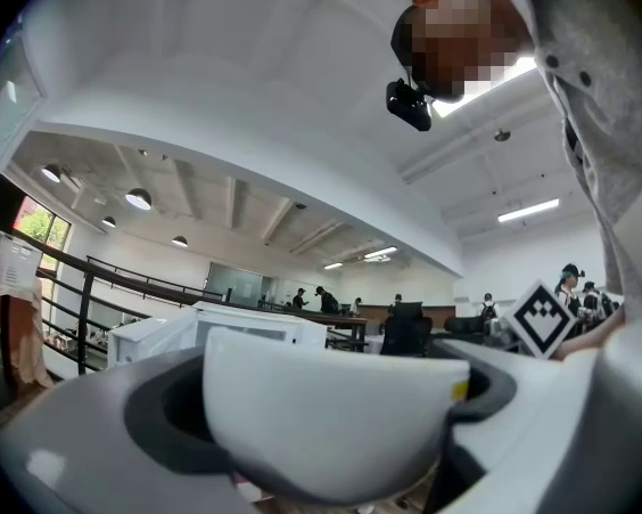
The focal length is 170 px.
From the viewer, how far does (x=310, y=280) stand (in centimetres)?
570.1

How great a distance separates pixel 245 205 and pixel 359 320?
4.61m

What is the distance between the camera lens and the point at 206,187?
400.8cm

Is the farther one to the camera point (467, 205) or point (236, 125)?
point (467, 205)

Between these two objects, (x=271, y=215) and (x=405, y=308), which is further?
(x=271, y=215)

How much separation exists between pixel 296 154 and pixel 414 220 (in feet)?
7.17

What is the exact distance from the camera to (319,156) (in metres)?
1.88

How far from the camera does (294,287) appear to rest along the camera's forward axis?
5841 millimetres

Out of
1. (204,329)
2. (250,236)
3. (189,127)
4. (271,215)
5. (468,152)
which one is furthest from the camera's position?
(250,236)

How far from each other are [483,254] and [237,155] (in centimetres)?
547.9

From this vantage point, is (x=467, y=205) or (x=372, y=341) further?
(x=467, y=205)

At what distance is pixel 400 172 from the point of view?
2.76m

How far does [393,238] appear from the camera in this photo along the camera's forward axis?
7.604ft

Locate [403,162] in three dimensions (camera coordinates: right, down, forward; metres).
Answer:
(1.432, -1.670, 2.600)

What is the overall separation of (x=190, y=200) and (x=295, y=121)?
4.33m

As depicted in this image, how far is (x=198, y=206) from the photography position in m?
4.93

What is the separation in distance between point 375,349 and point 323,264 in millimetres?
4293

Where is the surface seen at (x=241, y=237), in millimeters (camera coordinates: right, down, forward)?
(-2865, -704, 5909)

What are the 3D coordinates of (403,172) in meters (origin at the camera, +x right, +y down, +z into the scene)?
(1.467, -1.523, 2.706)

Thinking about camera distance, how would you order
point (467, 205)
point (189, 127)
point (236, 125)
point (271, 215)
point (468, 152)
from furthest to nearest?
point (271, 215)
point (467, 205)
point (468, 152)
point (236, 125)
point (189, 127)

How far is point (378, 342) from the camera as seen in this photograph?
1666mm

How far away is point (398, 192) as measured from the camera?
8.608 feet

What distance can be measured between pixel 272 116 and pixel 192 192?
404.7cm
